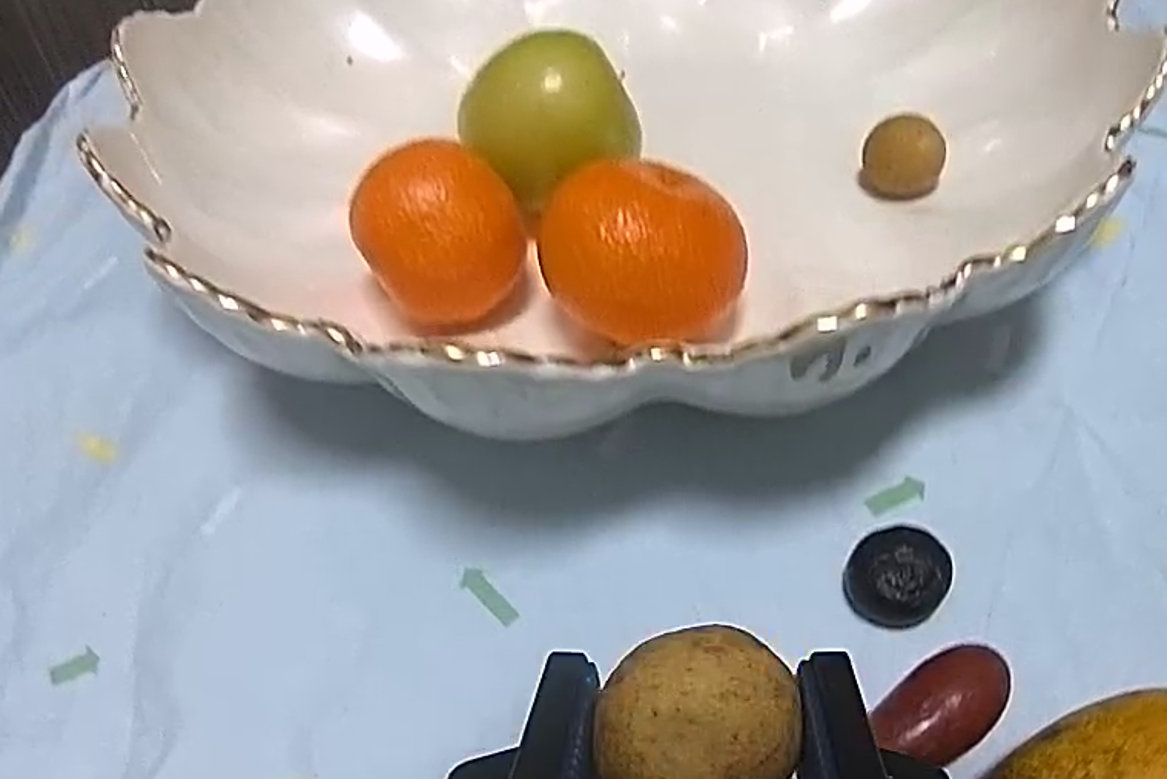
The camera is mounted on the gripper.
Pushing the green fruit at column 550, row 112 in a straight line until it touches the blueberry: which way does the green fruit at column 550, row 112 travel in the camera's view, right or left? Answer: right
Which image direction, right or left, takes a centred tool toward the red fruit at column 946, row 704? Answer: right
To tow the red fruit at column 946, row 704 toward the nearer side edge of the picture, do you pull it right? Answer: yes
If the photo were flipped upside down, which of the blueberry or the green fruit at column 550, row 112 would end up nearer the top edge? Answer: the blueberry
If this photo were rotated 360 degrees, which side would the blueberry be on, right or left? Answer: right
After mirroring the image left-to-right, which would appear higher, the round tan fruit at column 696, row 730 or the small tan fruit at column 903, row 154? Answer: the small tan fruit
